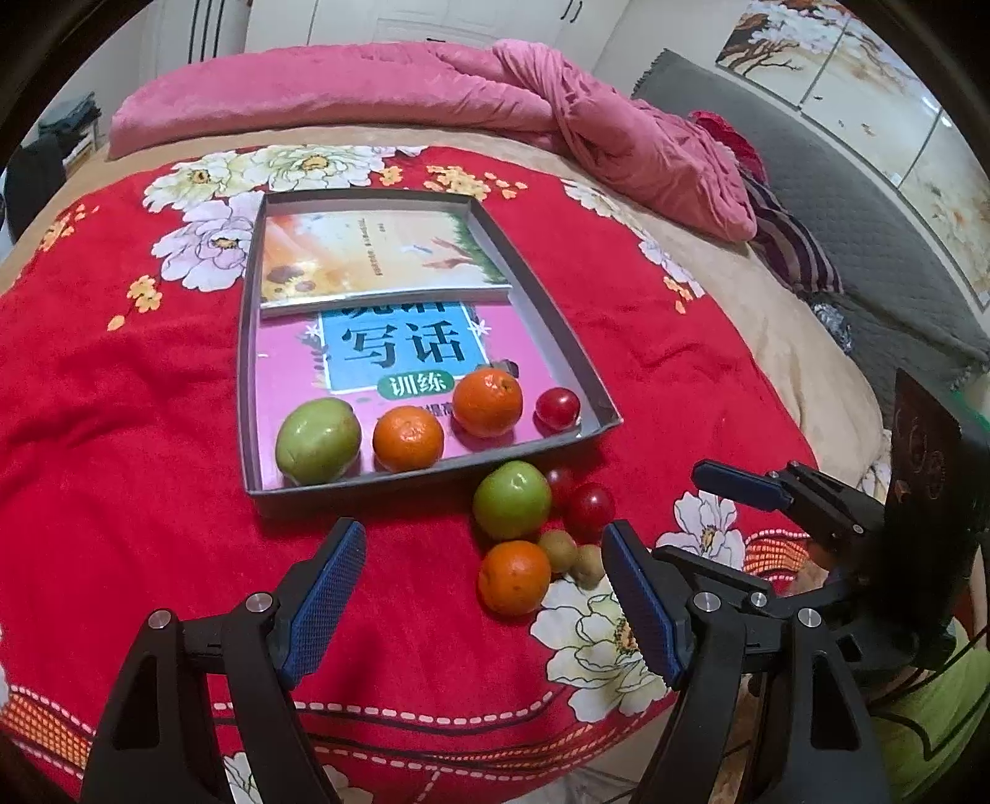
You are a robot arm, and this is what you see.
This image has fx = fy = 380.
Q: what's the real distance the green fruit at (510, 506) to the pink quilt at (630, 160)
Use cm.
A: 69.9 centimetres.
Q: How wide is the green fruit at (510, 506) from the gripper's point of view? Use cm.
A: 4.2 centimetres.
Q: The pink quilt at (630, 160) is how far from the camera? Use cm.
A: 55.6 centimetres.
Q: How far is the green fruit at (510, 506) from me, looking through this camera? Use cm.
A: 19.0 centimetres.
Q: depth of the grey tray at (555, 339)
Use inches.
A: 11.7 inches.
